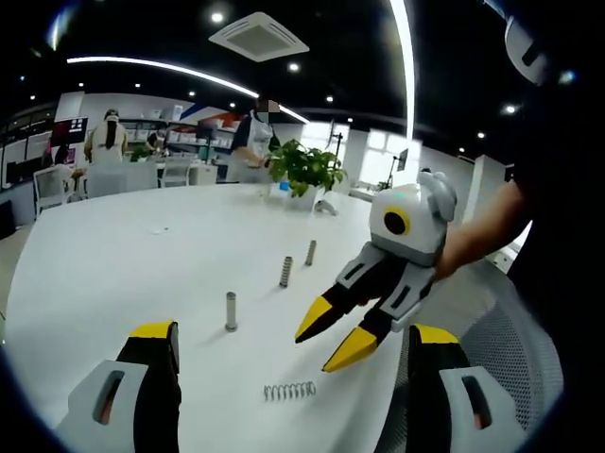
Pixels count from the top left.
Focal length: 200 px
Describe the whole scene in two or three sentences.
A large white table holds a few small metal coils and cylinders, with a leafy green plant further back. A gripper with yellow and black fingertips reaches in from the right, and another pair of yellow-tipped jaws shows at the bottom. Behind the table is an office with people, white chairs, shelves and a dark ceiling with bright lights.
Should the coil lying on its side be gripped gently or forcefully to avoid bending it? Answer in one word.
Gently
If I'm looking through this camera, how far away is the surface at <257, 347> in m?
0.21 metres
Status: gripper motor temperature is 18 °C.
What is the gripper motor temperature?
18 °C
The surface at <166, 201> or the surface at <194, 77>, farther from camera?
the surface at <194, 77>
Looking at this photo, what's the depth of the surface at <440, 196> in m?
0.14 metres
Tell me the distance from the camera to the spring at <290, 389>. (in m)
0.16 metres
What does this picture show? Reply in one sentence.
It shows a wide-angle view of a white office table with small metal parts on it and a yellow-tipped gripper reaching over them.
